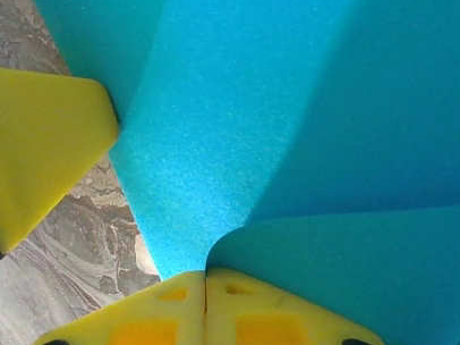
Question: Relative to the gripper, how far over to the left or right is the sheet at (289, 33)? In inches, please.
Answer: Right by 0.5 inches

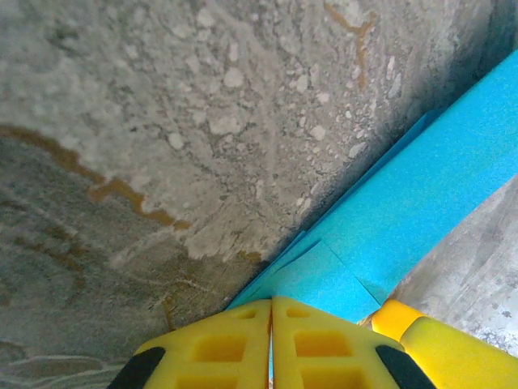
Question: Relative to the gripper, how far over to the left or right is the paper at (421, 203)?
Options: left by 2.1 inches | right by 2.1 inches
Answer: right by 2.1 inches

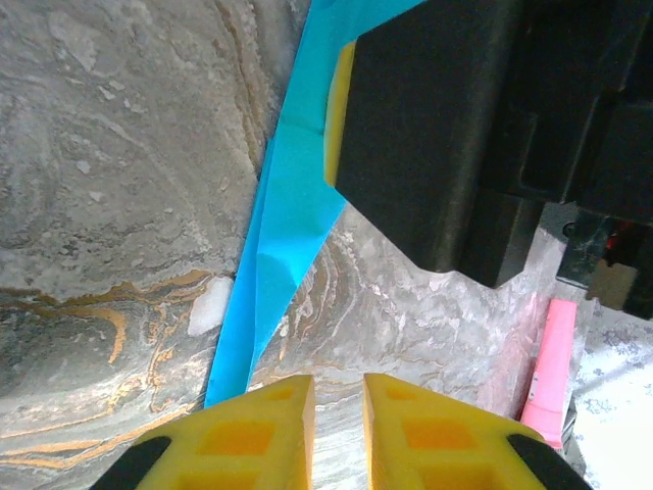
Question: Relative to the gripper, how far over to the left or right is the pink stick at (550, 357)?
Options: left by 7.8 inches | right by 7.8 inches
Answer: right by 7.8 inches

